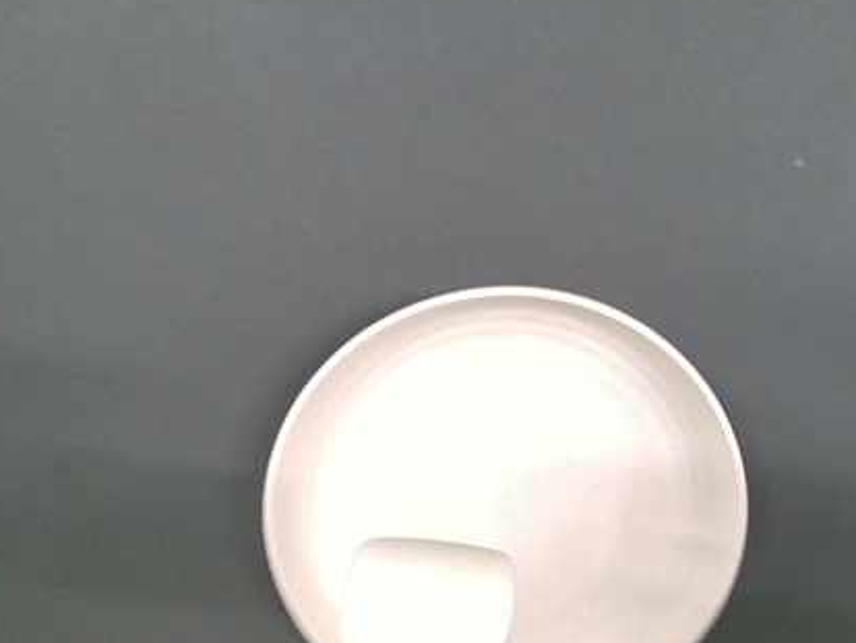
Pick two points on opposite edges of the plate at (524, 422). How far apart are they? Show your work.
Actual size ≈ 19.5 cm
Opposite edges: (284, 422), (734, 575)
Size in pixels = sqrt((734 - 284)^2 + (575 - 422)^2) = 475 px
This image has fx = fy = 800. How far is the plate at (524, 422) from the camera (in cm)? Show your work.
Distance from the camera = focal length * actual size / size in pixels = 800 * 19.5 / 475 = 32.8 cm
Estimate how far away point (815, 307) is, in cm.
32.3
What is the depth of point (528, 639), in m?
0.366
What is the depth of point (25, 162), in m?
0.309
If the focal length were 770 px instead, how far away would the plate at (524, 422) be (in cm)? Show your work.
Distance from the camera = focal length * actual size / size in pixels = 770 * 19.5 / 475 = 31.6 cm
